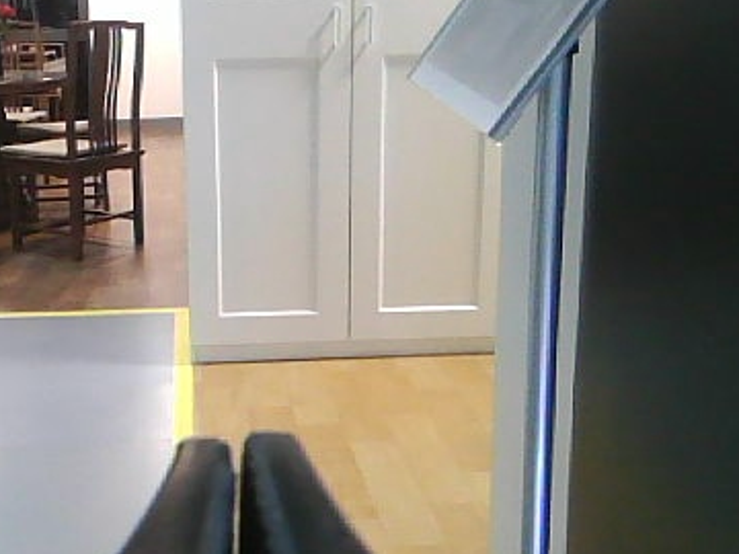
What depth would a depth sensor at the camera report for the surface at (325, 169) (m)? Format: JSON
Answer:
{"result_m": 2.87}
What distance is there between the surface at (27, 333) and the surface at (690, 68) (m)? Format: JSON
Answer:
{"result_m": 2.75}
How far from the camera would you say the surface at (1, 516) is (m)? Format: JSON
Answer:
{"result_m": 2.12}
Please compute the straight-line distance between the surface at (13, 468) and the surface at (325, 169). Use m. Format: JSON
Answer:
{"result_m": 1.18}
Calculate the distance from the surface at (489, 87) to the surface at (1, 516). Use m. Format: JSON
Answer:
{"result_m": 1.80}
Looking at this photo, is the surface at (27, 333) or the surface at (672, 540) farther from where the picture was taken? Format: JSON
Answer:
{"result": "surface at (27, 333)"}
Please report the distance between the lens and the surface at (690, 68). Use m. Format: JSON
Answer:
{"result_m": 0.92}
